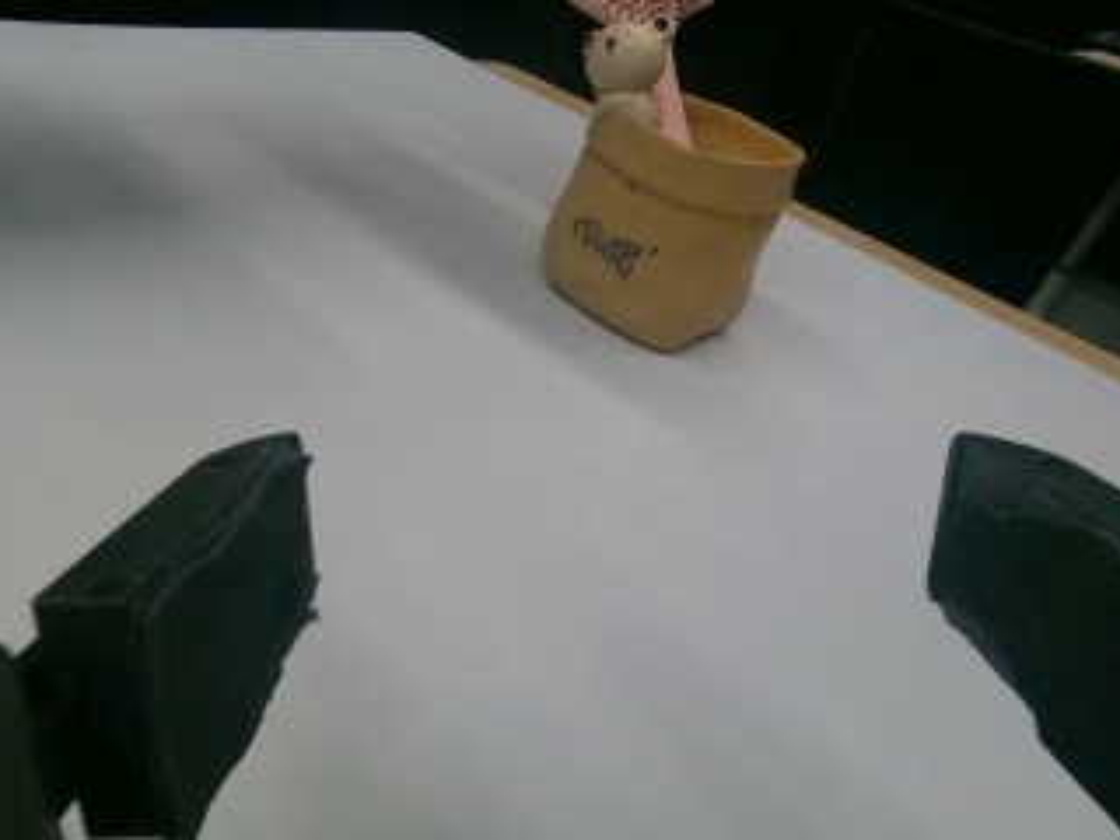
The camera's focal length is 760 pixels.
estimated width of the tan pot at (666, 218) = 76 millimetres
